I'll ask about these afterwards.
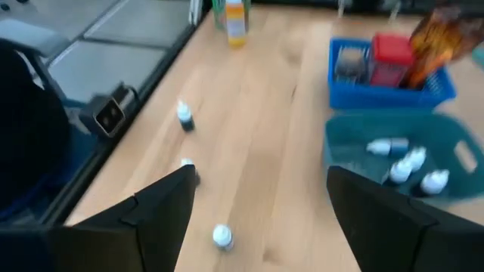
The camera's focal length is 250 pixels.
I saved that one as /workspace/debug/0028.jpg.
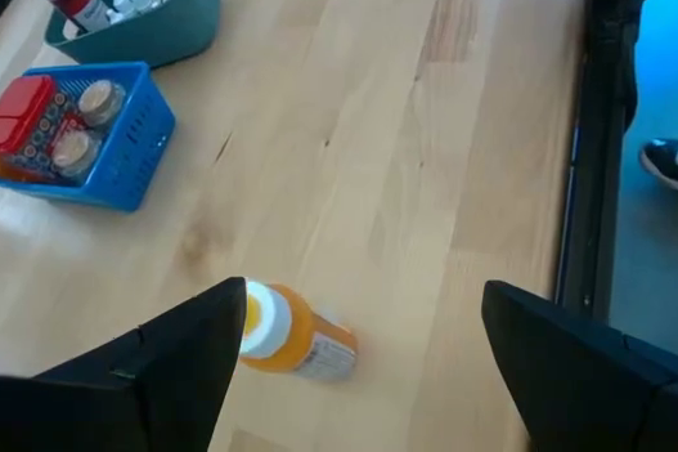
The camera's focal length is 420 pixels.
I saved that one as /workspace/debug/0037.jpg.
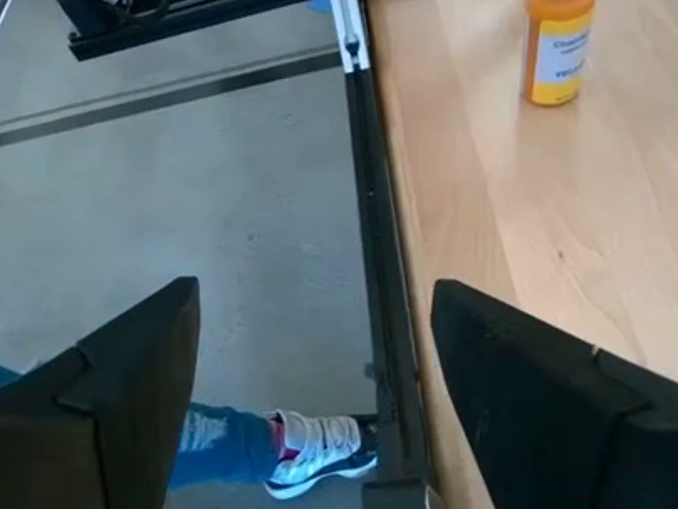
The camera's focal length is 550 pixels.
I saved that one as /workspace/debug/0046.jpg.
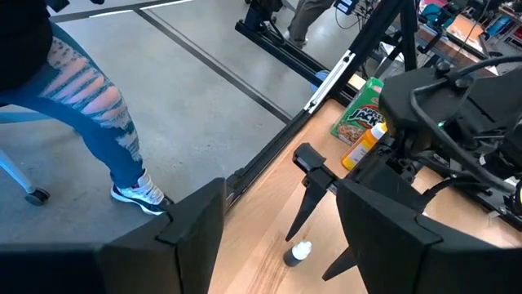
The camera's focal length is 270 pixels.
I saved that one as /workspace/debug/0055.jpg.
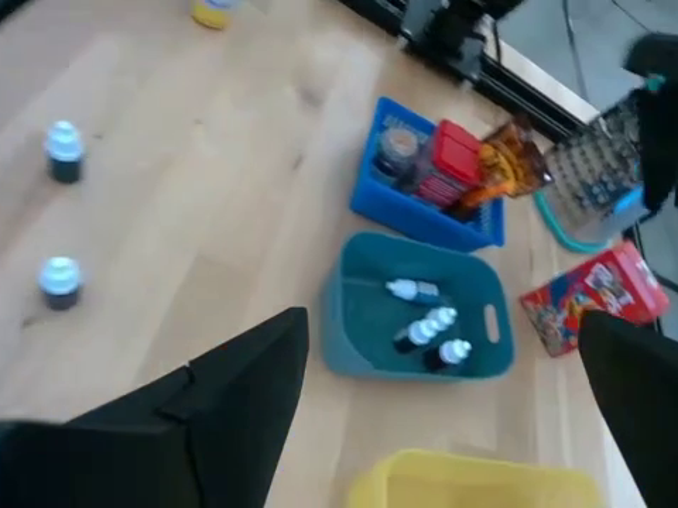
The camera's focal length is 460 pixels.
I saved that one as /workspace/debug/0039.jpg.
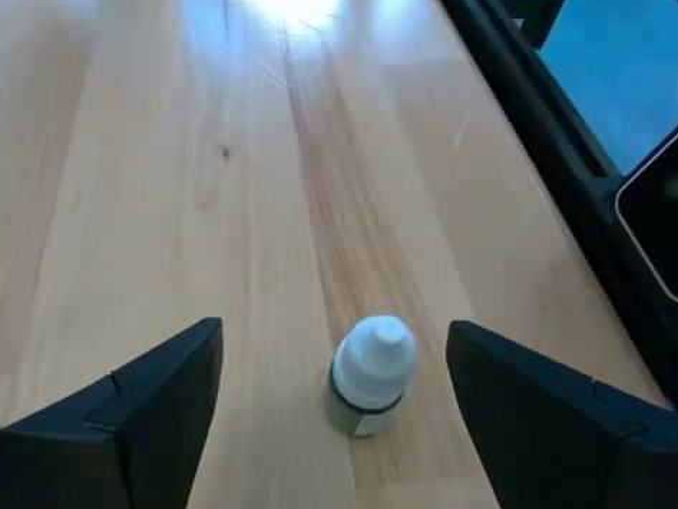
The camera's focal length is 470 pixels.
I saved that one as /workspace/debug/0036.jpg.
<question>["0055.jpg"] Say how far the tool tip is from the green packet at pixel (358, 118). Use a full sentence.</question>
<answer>From the fingertips, the distance to the green packet at pixel (358, 118) comes to 0.412 m.</answer>
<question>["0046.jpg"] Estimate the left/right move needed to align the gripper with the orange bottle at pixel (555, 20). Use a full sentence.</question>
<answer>The lateral move that lines the hand up with the orange bottle at pixel (555, 20) is 0.146 m to the right.</answer>
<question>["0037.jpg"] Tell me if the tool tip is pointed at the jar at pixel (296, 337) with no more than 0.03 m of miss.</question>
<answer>No.</answer>
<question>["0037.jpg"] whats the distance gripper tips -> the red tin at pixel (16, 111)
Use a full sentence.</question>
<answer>Measured from the fingertips, the red tin at pixel (16, 111) is 0.310 m away.</answer>
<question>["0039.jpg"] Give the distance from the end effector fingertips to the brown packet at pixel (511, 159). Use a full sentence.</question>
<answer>The straight-line distance between the gripper tips and the brown packet at pixel (511, 159) is 0.361 m.</answer>
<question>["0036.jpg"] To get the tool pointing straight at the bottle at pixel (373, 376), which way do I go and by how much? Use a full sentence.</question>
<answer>The end effector points straight at the bottle at pixel (373, 376) after shifting 0.007 m to the right and 0.001 m down.</answer>
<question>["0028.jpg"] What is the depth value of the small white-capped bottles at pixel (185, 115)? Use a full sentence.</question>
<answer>By my estimate, the small white-capped bottles at pixel (185, 115) are 0.339 m from the camera.</answer>
